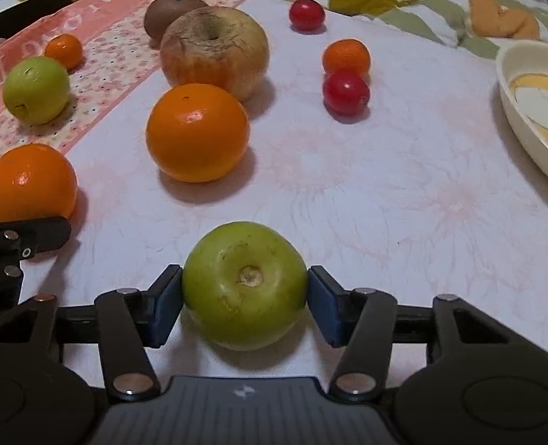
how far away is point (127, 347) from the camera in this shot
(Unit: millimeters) 71 millimeters
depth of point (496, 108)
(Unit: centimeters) 25.8 centimeters
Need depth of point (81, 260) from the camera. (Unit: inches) 7.4 inches
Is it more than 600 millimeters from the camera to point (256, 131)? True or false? false
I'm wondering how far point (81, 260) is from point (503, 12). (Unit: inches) 38.0 inches
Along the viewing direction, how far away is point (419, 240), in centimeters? 19.7 centimeters
